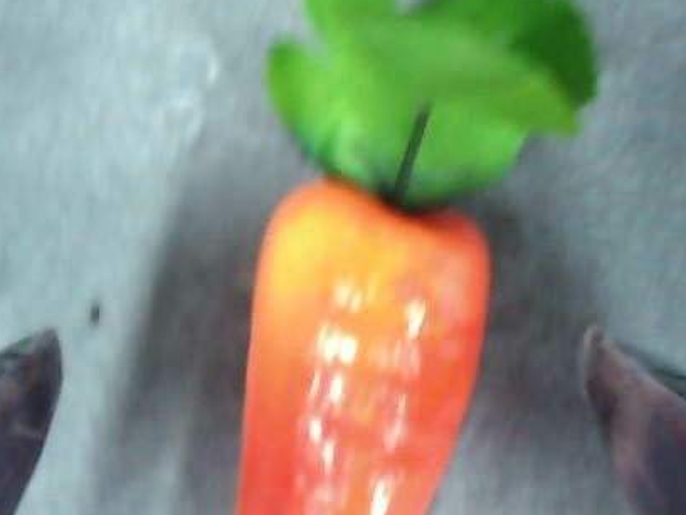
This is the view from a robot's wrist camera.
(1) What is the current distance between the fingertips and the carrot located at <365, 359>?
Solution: About 17 millimeters from the carrot located at <365, 359>.
